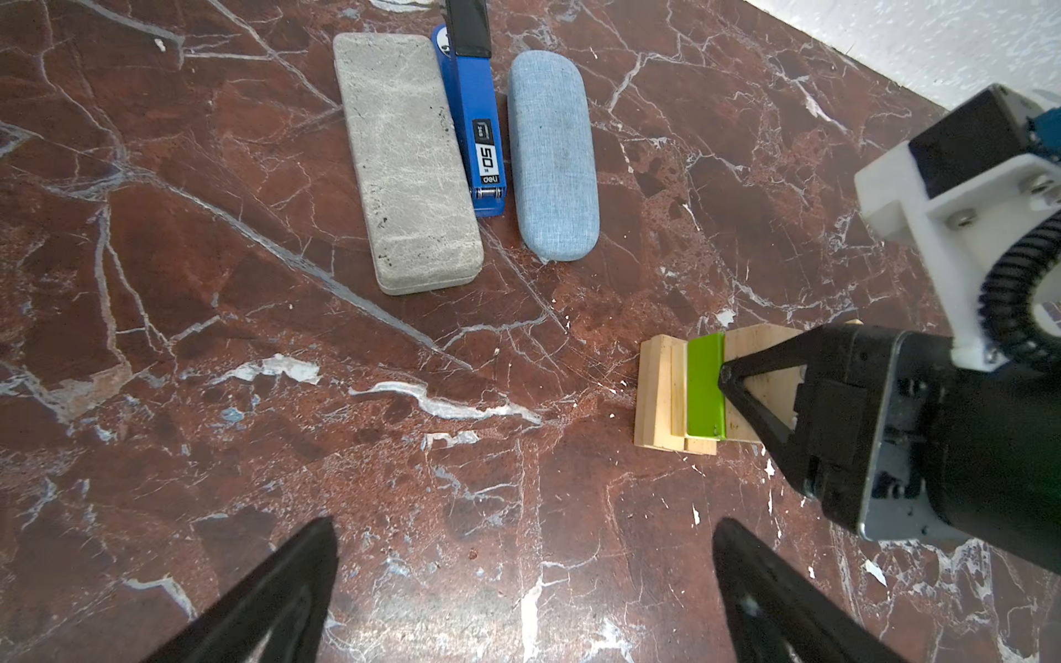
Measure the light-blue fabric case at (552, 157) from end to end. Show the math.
Real span ≈ 15.7 cm
Edge pixels: (543, 51), (561, 260)
Span in pixels = sqrt((561 - 543)^2 + (260 - 51)^2) = 210 px
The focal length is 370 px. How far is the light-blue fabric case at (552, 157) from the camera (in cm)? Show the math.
Depth = focal length * real span / span in pixels = 370 * 15.7 / 210 = 27.7 cm
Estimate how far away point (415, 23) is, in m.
0.299
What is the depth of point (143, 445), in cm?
19.9
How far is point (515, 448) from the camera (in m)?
0.256
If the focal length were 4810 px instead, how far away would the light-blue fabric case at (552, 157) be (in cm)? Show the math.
Depth = focal length * real span / span in pixels = 4810 * 15.7 / 210 = 359.6 cm
